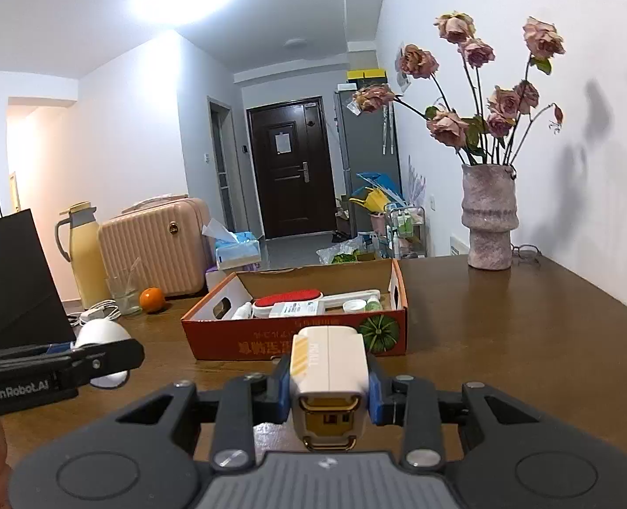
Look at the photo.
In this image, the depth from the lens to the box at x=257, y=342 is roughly 43.7 centimetres.
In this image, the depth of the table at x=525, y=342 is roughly 37.5 centimetres.
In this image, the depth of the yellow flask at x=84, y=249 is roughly 76.1 centimetres.
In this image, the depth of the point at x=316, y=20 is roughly 290.0 centimetres.
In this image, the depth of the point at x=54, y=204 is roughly 293.3 centimetres.
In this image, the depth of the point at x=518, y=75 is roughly 67.3 centimetres.
